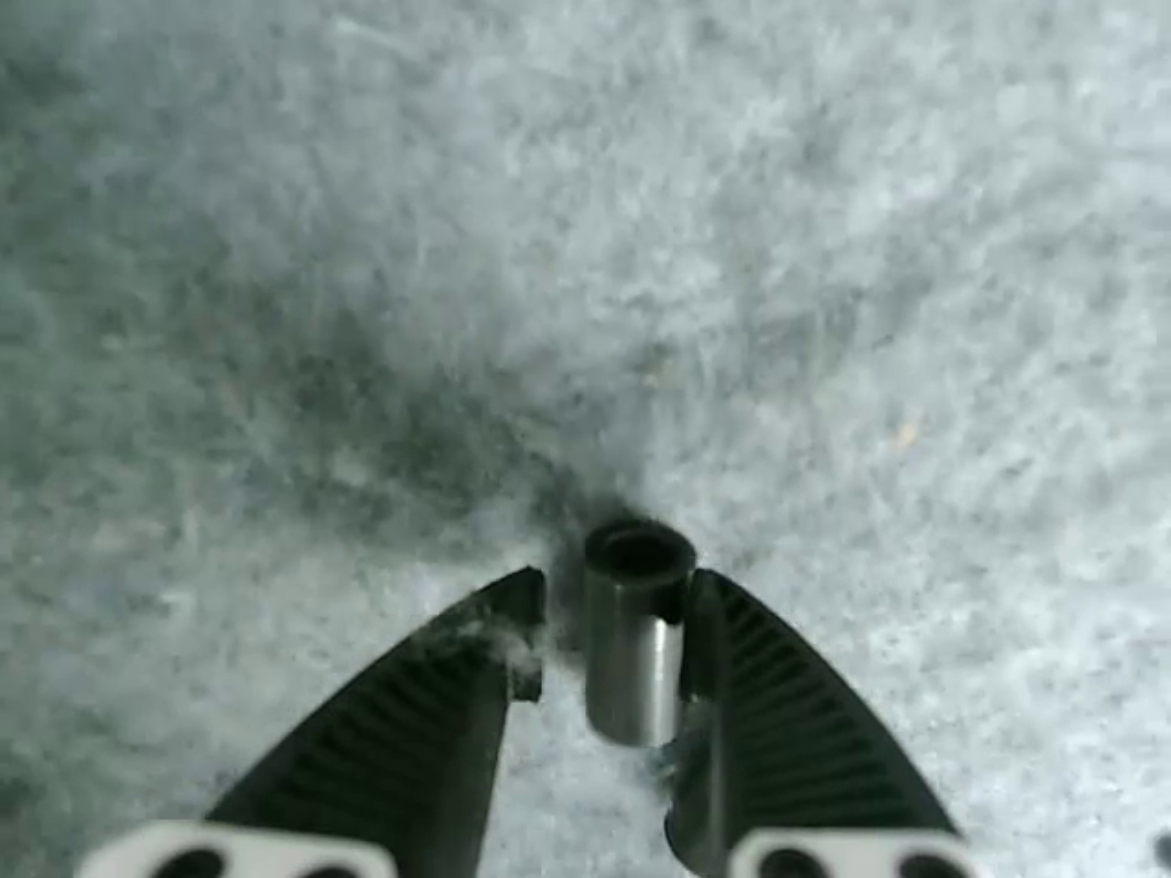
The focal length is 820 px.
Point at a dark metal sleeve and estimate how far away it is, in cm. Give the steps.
Pixel: (639, 631)
Edges: (640, 520), (640, 747)
Size in pixels = 747 - 520 = 227 px
Physical size: about 3.4 cm
Distance = focal length * physical size / size in pixels = 820 * 3.4 / 227 = 12.3 cm
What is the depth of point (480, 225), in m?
0.114
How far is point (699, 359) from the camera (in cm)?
12.3
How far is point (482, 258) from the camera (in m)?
0.116
